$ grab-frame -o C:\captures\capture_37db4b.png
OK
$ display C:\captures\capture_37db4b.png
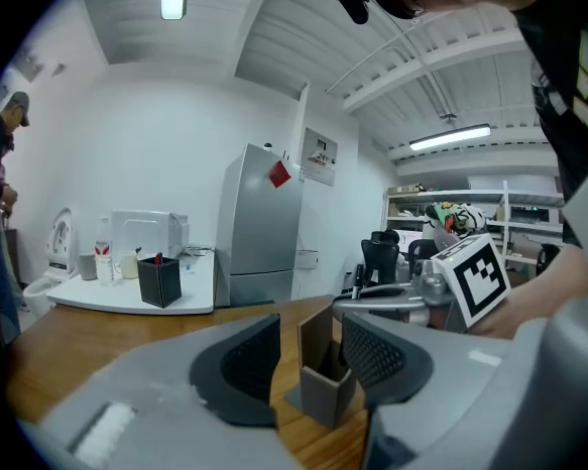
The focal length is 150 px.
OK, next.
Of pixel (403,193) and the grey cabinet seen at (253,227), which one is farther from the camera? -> pixel (403,193)
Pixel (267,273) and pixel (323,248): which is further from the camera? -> pixel (323,248)
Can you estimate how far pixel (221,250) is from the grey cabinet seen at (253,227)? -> roughly 1.2 feet
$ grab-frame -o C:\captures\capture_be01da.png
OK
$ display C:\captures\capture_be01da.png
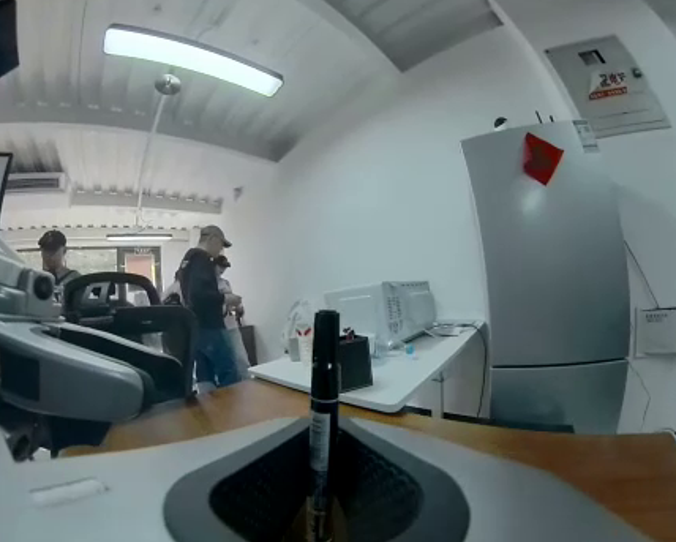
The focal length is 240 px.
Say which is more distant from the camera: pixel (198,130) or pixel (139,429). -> pixel (198,130)
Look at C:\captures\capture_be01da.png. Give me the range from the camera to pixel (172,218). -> roughly 12.9 feet
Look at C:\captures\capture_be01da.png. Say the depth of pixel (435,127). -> roughly 4.7 feet
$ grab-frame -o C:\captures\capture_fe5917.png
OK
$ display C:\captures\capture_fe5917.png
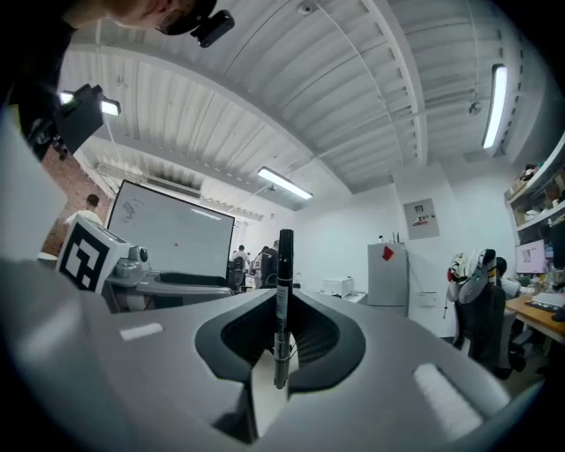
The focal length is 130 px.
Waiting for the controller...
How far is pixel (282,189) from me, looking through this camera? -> roughly 9.9 feet
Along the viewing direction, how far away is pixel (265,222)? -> roughly 15.6 feet
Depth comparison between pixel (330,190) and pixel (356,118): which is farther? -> pixel (330,190)
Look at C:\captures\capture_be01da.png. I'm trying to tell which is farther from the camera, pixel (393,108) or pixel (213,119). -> pixel (213,119)
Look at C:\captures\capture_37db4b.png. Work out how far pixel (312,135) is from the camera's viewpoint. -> roughly 4.8 feet
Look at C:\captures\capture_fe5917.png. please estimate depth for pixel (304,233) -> roughly 10.8 feet
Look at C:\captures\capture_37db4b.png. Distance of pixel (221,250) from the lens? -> roughly 3.6 feet
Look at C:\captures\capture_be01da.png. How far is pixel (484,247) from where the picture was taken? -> roughly 2.5 feet
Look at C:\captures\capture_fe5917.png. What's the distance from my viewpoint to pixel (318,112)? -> roughly 4.1 feet
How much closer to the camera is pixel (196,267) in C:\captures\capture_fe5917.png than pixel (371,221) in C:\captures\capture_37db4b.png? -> 4.1 feet
